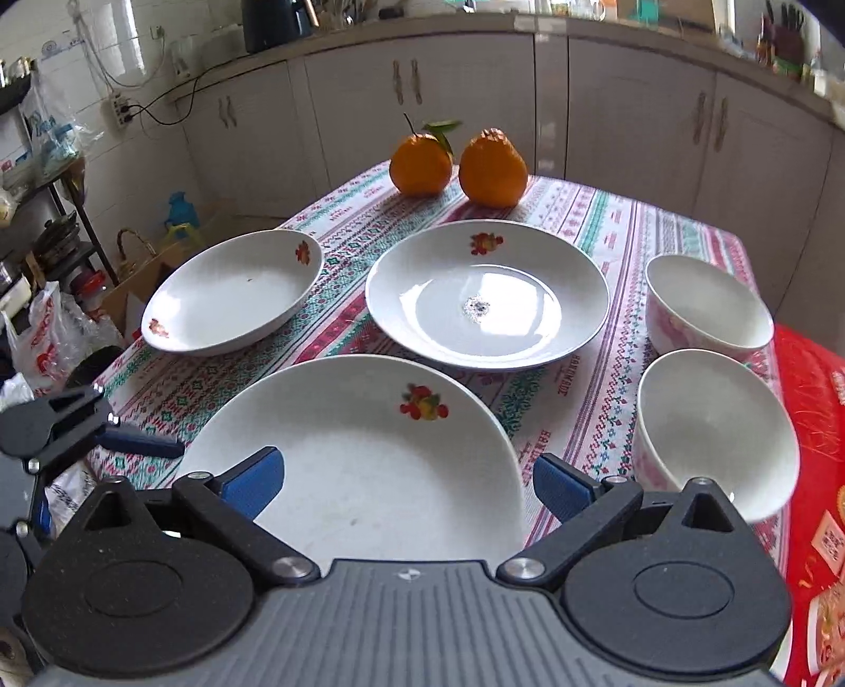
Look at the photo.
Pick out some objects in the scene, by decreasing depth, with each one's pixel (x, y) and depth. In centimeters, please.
- blue plastic bottle: [181, 211], 142.5 cm
- cardboard box: [143, 283], 94.8 cm
- orange fruit: [420, 166], 43.6 cm
- orange fruit: [493, 173], 39.4 cm
- white plate: [235, 293], 35.8 cm
- white plate: [481, 294], 31.9 cm
- white bowl: [692, 303], 26.0 cm
- white plate: [385, 457], 22.3 cm
- white bowl: [701, 412], 19.1 cm

